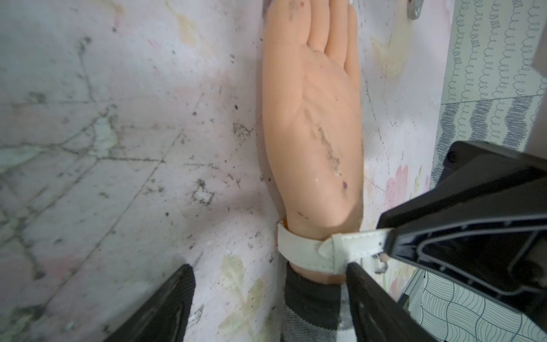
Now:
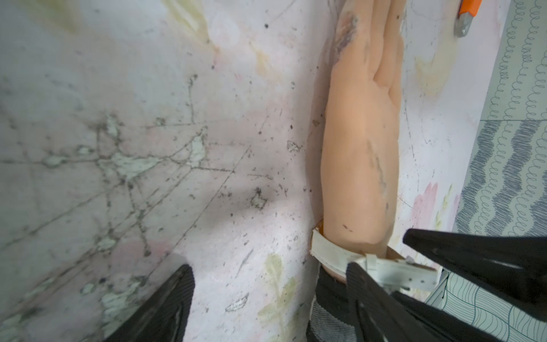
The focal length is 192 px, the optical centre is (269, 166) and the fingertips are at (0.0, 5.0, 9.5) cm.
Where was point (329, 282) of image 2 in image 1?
[294, 278]
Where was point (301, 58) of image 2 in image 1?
[239, 27]
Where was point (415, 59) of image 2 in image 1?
[371, 39]
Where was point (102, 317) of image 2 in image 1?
out of view
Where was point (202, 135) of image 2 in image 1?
[109, 117]
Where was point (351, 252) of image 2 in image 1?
[314, 240]
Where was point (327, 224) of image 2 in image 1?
[288, 215]
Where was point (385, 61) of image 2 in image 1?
[334, 34]
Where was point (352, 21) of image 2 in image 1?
out of view
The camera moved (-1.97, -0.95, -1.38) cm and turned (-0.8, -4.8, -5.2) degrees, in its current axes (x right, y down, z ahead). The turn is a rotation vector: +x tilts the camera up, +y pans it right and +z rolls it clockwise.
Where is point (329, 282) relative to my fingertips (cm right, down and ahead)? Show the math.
Same point in image 1: (294, 278)
Lens distortion: small
Without the rotation = (294, 278) rotated by (0.8, 4.8, 5.2) degrees = (300, 278)
Shift in x = 300 − 329 = -29 px
Pixels from centre = 300 − 269 = 31 px
Depth = (focal length × move right − pixels from centre × move ahead) ÷ shift = (192 × (-1.97) − 31 × (-1.38)) ÷ (-29) = (-378.24 − (-42.78)) ÷ (-29) = -335.46 ÷ (-29) = 11.6 cm
Right of the camera ≈ 3.6 cm
Down from the camera ≈ 6.5 cm
Offset = (right, down, depth) − fingertips = (3.6, 6.5, 11.6) − (0.0, 5.0, 9.5) = (3.6, 1.5, 2.1) cm
Between the fingers? no
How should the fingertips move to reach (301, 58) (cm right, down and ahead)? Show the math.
Same point in image 1: (239, 27)
Lens distortion: small
Without the rotation = (239, 27) rotated by (0.8, 4.8, 5.2) degrees = (268, 22)
Shift in y = 22 − 58 = -36 px
Pixels from centre = 22 − 166 = -144 px
Depth = (focal length × move down − pixels from centre × move ahead) ÷ shift = (192 × (-0.95) − (-144) × (-1.38)) ÷ (-36) = (-182.4 − 198.72) ÷ (-36) = -381.12 ÷ (-36) = 10.6 cm
Right of the camera ≈ 1.7 cm
Down from the camera ≈ -5.6 cm
Offset = (right, down, depth) − fingertips = (1.7, -5.6, 10.6) − (0.0, 5.0, 9.5) = (1.7, -10.6, 1.1) cm
Between the fingers? no
